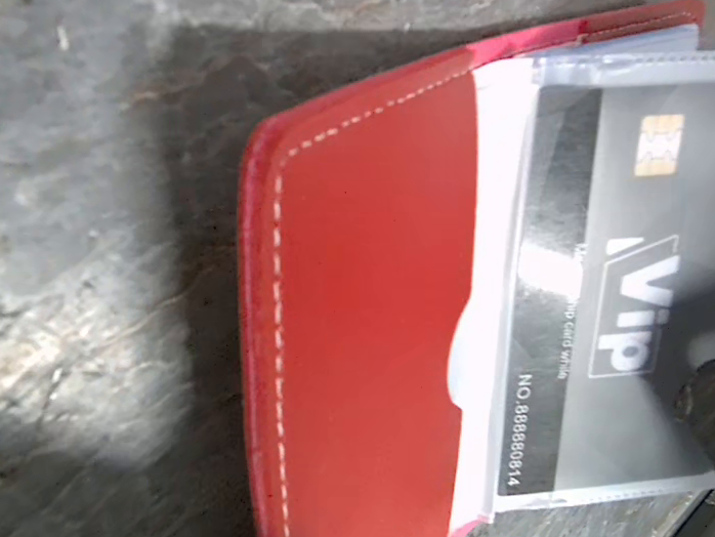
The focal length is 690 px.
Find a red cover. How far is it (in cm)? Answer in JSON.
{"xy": [359, 177], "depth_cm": 9.0}
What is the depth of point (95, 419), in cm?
8.1
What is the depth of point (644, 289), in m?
0.135
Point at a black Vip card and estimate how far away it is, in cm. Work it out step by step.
Position in the image: (659, 164)
Edges: (611, 483), (670, 86)
Apparent size = √((670 - 611)² + (483 - 86)²) = 401 px
Real size ≈ 7.9 cm
Distance = focal length × real size / apparent size = 690 × 7.9 / 401 = 13.6 cm
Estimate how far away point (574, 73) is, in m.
0.117
